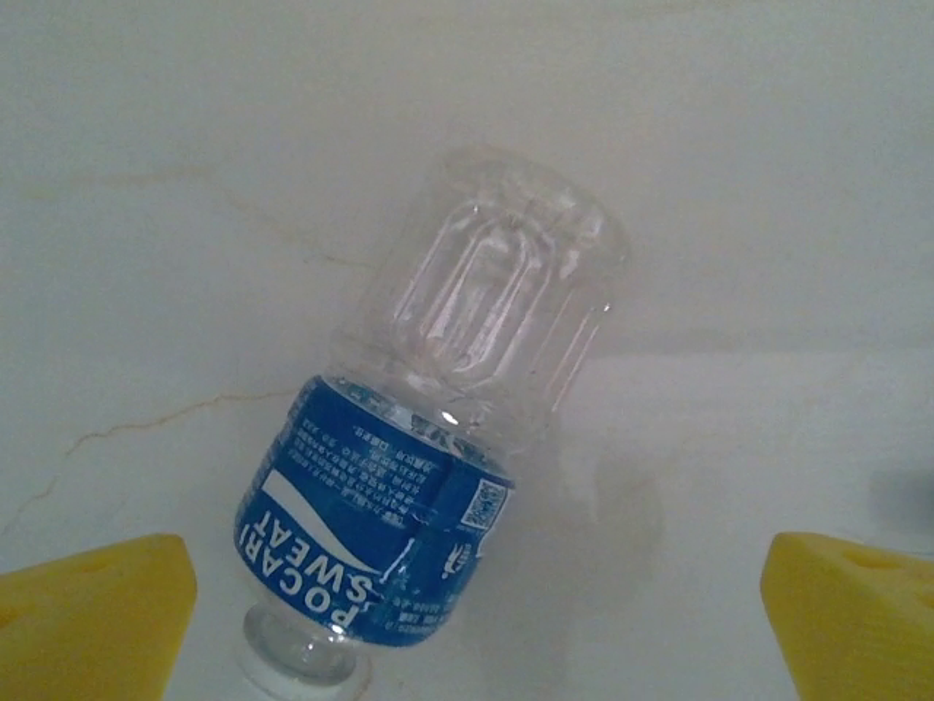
Is the blue-labelled bottle at pixel <387, 562> positioned to the left or right of the gripper in this frame? The answer is left.
Would a 0.5 inches advance of the TCP along its approach vector fall short of the blue-labelled bottle at pixel <387, 562>? Yes or no? yes
